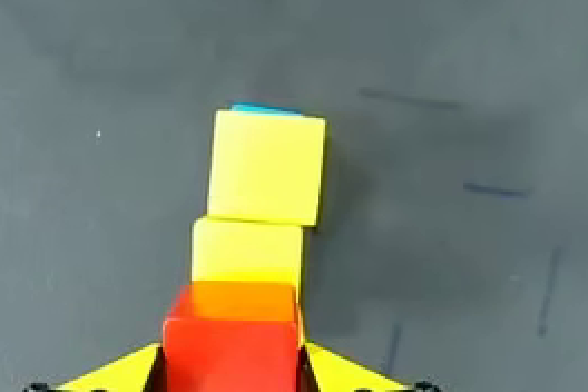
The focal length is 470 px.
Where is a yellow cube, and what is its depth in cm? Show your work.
Position in the image: (266, 168)
Edges: (213, 162), (322, 172)
Apparent size = sqrt((322 - 213)^2 + (172 - 162)^2) = 109 px
Physical size ≈ 3.0 cm
Distance from the camera = focal length * physical size / apparent size = 470 * 3.0 / 109 = 12.9 cm
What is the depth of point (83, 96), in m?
0.225
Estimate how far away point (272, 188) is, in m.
0.129
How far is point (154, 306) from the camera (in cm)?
22.4
